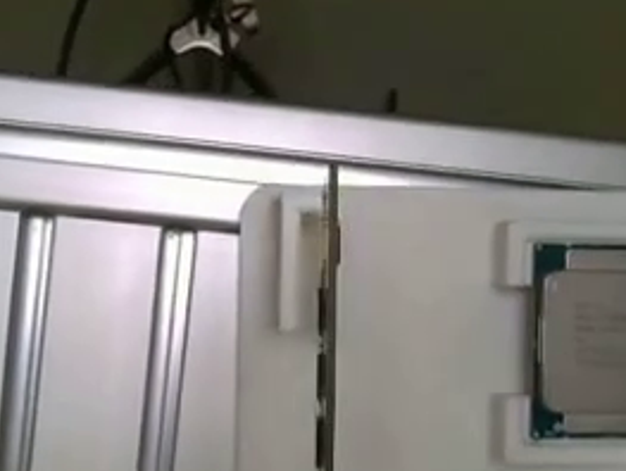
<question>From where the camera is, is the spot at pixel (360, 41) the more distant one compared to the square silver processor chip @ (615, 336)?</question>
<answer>yes</answer>
